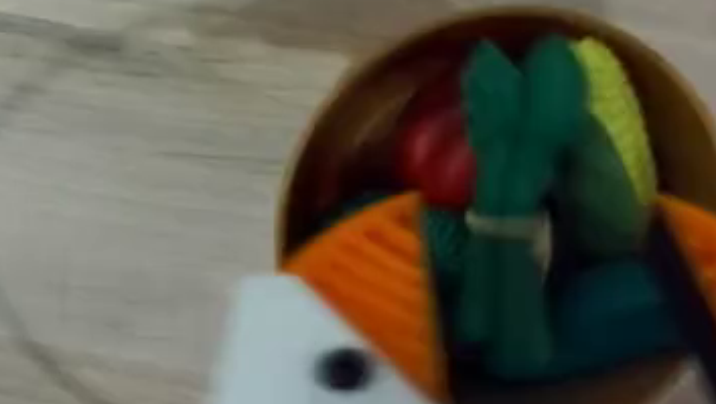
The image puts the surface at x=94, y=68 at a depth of 12 inches.
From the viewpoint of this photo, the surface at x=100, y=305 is 13 inches away.
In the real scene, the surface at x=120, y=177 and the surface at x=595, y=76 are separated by 8 inches, point to point.
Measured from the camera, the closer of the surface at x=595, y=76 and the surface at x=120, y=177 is the surface at x=595, y=76.
